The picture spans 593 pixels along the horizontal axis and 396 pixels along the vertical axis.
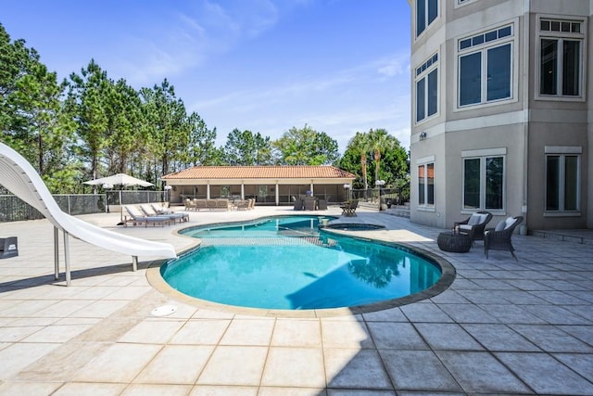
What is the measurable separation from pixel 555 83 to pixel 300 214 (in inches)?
472

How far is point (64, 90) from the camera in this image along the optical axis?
68.6ft

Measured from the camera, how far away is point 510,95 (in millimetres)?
9367

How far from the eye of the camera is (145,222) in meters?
12.7

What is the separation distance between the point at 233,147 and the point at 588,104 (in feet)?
148

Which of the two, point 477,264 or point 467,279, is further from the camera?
point 477,264

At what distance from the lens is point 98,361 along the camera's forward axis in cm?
262

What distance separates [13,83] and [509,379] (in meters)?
29.4

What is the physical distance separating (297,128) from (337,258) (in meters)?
38.3

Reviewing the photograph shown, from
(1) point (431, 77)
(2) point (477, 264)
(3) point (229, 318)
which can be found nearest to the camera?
(3) point (229, 318)

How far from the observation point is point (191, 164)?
4159cm

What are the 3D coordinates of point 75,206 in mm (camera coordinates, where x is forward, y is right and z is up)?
(17500, -12884, -486)

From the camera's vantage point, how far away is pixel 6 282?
494 cm

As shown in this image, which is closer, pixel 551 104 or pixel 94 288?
pixel 94 288

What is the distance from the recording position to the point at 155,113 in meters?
32.8

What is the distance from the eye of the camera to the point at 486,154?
9.66 meters

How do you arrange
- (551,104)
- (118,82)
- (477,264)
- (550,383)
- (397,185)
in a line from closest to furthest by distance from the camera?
1. (550,383)
2. (477,264)
3. (551,104)
4. (118,82)
5. (397,185)

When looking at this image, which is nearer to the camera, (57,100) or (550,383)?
(550,383)

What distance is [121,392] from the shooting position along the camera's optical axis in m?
2.21

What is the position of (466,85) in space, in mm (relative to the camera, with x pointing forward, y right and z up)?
(10047, 5691, 3753)

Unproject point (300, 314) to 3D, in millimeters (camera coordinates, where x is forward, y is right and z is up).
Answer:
(3615, 50, -1406)

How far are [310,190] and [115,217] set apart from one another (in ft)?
48.9

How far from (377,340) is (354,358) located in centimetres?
42
